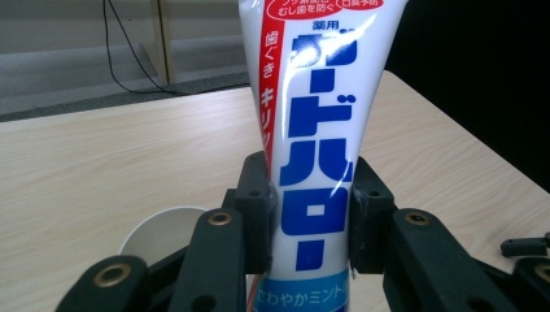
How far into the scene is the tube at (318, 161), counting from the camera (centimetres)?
Maybe 8.2 cm.
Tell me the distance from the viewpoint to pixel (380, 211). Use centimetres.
It's roughly 7.7 cm from the lens.
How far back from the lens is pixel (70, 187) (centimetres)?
Pixel (70, 187) sits about 30.0 cm away.
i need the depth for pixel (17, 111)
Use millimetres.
1150 mm or so.
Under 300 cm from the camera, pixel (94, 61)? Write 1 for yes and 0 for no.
1
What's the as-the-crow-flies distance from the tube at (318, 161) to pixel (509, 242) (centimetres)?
Straight line: 36.6 cm.
